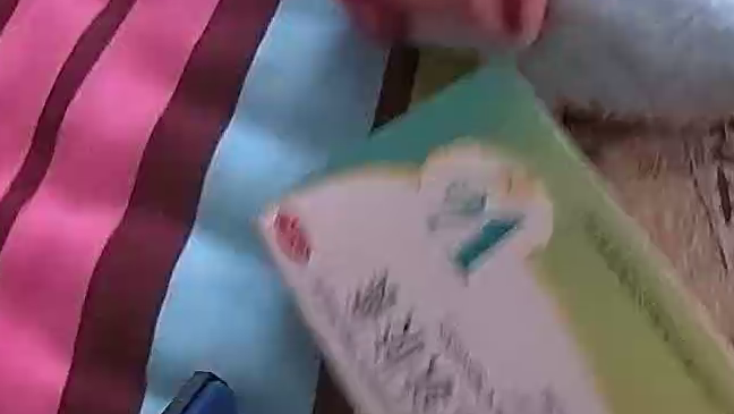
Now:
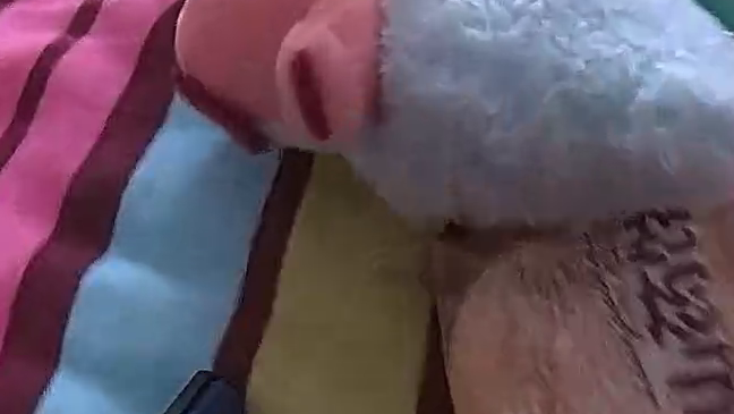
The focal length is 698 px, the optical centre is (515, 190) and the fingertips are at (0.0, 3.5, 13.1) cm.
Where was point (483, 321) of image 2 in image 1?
[604, 192]
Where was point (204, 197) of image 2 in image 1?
[329, 78]
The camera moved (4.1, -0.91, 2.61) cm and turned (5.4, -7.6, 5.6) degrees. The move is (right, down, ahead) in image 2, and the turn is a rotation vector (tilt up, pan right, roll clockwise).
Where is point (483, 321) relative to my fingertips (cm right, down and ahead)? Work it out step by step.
Same point in image 1: (604, 192)
Lens distortion: small
With the camera's turn undone = (604, 192) rotated by (-5.4, 7.6, -5.6) degrees = (704, 245)
Shift in x = 704 - 483 = 221 px
Pixels from centre = 704 - 515 = 189 px
Depth = (focal length * move right - pixels from centre * move ahead) / shift = (698 * 4.1 - 189 * 2.61) / 221 = (2861.8 - 493.29) / 221 = 2368.51 / 221 = 10.7 cm
Right of the camera = (x - centre x) * depth / focal length = (483 - 515) * 10.7 / 698 = -0.5 cm
Down from the camera = (y - centre y) * depth / focal length = (321 - 190) * 10.7 / 698 = 2.0 cm
From the fingertips = (right, down, depth) - fingertips = (-0.5, 2.0, 10.7) - (0.0, 3.5, 13.1) = (-0.5, -1.5, -2.4) cm
Between the fingers? no
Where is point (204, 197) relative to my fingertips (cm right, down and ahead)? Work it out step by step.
Same point in image 1: (329, 78)
Lens distortion: large, but it has little effect on this depth
With the camera's turn undone = (329, 78) rotated by (-5.4, 7.6, -5.6) degrees = (420, 160)
Shift in x = 420 - 204 = 216 px
Pixels from centre = 420 - 515 = -95 px
Depth = (focal length * move right - pixels from centre * move ahead) / shift = (698 * 4.1 - (-95) * 2.61) / 216 = (2861.8 - (-247.95)) / 216 = 3109.75 / 216 = 14.4 cm
Right of the camera ~ -6.9 cm
Down from the camera ~ 0.2 cm
From the fingertips = (right, down, depth) - fingertips = (-6.9, 0.2, 14.4) - (0.0, 3.5, 13.1) = (-6.9, -3.3, 1.3) cm
Between the fingers? no
